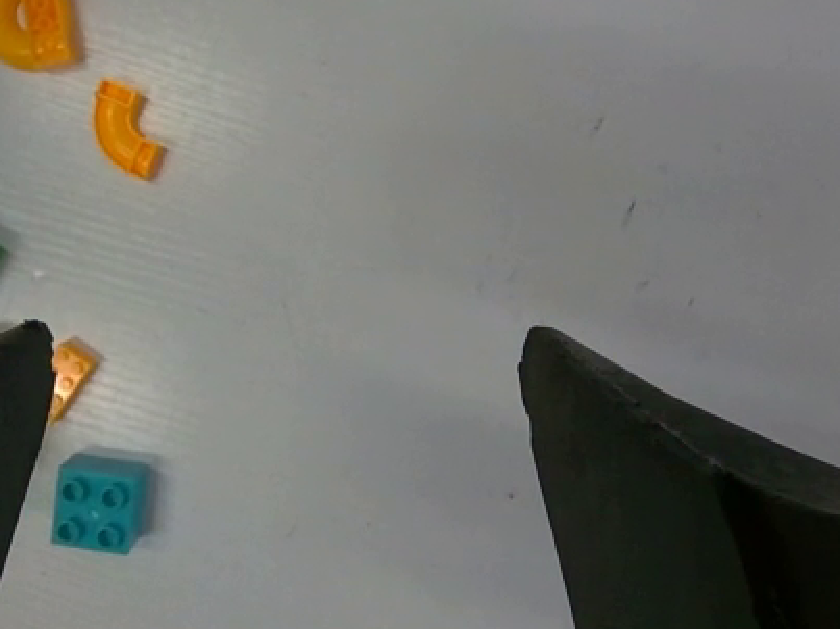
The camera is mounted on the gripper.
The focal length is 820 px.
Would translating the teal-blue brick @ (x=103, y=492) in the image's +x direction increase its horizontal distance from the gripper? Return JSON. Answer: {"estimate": false}
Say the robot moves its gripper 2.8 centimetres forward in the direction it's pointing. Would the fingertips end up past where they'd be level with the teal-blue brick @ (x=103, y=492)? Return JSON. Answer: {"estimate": false}
